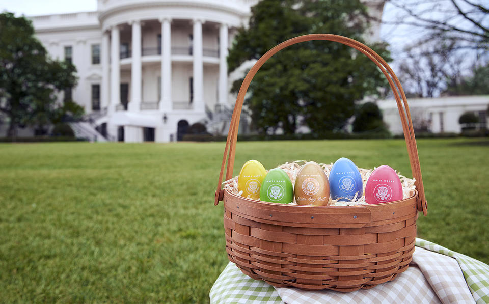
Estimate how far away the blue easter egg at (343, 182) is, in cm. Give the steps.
Endpoints: (345, 157), (345, 201)
Real size ≈ 14.2 cm
Size in pixels = 201 - 157 = 44 px
Focal length ≈ 340 px
Depth = focal length × real size / size in pixels = 340 × 14.2 / 44 = 109.7 cm
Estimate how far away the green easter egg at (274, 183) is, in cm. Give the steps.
Endpoints: (277, 167), (277, 203)
Real size ≈ 11.0 cm
Size in pixels = 203 - 167 = 36 px
Depth = focal length × real size / size in pixels = 340 × 11.0 / 36 = 103.9 cm
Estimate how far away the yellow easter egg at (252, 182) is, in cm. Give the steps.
Endpoints: (257, 160), (245, 197)
Real size ≈ 13.2 cm
Size in pixels = √((257 - 245)² + (197 - 160)²) = 39 px
Depth = focal length × real size / size in pixels = 340 × 13.2 / 39 = 115.1 cm
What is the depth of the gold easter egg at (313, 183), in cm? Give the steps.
Endpoints: (311, 161), (311, 205)
Real size ≈ 13.3 cm
Size in pixels = 205 - 161 = 44 px
Depth = focal length × real size / size in pixels = 340 × 13.3 / 44 = 102.8 cm
